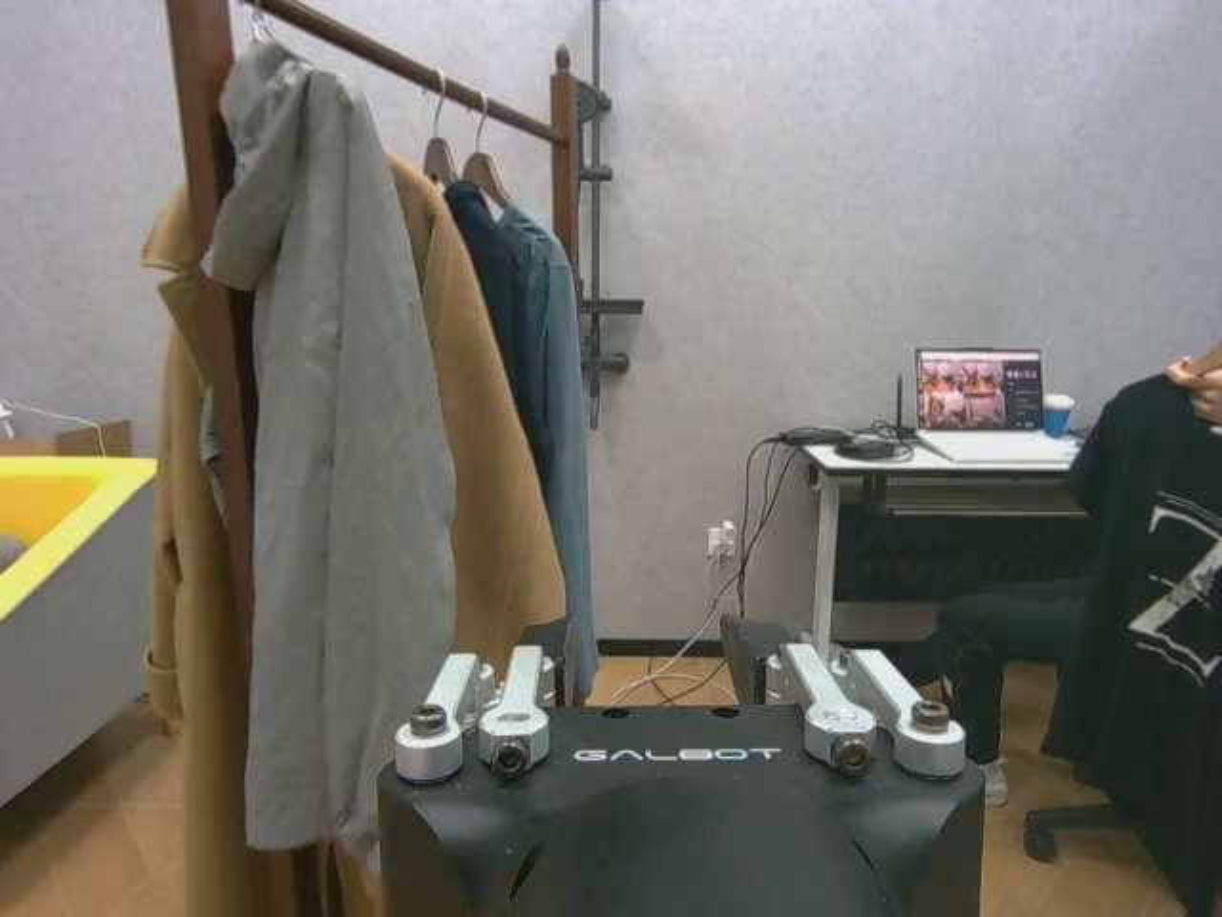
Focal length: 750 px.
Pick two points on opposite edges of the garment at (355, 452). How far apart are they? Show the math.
Real size ≈ 16.7 cm
Opposite edges: (255, 459), (446, 447)
Size in pixels = √((446 - 255)² + (459 - 447)²) = 191 px
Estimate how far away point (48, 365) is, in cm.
227.7
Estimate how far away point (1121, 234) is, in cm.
212.9
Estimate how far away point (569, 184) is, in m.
1.332
